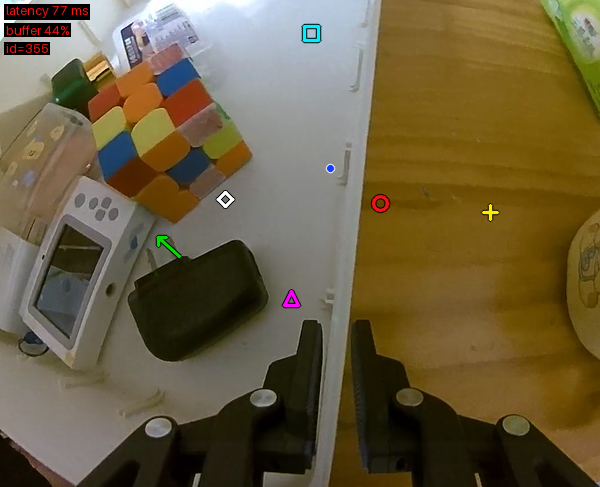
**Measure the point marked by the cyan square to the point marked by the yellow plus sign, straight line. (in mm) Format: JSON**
{"result_mm": 350}

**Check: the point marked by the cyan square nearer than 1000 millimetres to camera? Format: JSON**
{"result": true}

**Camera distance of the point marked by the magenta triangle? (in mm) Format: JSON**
{"result_mm": 350}

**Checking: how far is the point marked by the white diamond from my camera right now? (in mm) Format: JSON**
{"result_mm": 388}

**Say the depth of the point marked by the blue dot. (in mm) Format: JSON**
{"result_mm": 383}

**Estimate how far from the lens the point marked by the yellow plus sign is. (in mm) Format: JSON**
{"result_mm": 358}

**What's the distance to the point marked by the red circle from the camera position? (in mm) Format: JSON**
{"result_mm": 378}

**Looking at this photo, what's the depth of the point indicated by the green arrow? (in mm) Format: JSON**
{"result_mm": 387}

